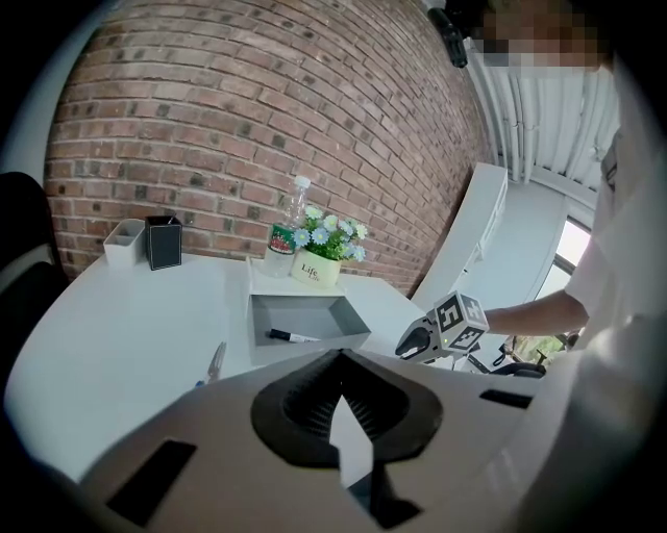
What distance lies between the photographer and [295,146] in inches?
16.28

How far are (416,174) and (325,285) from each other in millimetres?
794

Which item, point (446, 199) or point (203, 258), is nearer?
point (203, 258)

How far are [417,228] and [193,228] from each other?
114.3cm

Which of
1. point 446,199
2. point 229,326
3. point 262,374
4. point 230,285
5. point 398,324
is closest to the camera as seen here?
point 262,374

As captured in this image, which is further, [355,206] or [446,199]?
[446,199]

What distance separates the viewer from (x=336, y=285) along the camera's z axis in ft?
1.390

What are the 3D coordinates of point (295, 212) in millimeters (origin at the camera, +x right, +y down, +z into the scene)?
(-86, -117, 311)

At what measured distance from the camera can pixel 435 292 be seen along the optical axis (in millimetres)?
1148

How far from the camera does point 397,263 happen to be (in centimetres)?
102.5

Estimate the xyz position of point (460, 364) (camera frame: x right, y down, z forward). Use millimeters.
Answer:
(413, 323, 395)

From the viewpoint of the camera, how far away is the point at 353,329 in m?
0.359

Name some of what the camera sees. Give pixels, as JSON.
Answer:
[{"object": "white cup", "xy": [124, 243]}, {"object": "clear bottle", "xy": [280, 235]}, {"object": "black cup", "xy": [163, 243]}]

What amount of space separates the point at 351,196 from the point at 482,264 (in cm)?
194.1

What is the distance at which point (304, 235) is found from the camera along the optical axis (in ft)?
1.043

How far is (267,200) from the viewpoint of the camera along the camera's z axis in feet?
1.509

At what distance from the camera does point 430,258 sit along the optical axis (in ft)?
4.173

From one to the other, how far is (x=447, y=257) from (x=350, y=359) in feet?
4.391
